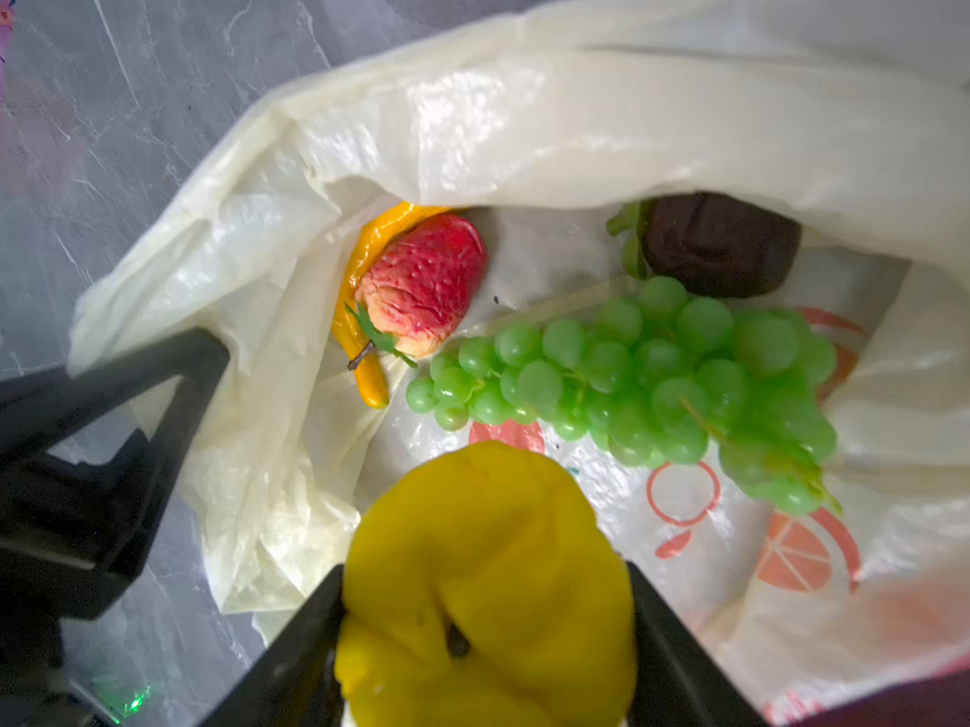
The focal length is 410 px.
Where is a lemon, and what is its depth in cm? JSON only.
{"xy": [476, 504], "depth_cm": 7.6}
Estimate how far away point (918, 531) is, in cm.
14.5
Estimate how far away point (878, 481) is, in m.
0.151
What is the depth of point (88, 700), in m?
0.306
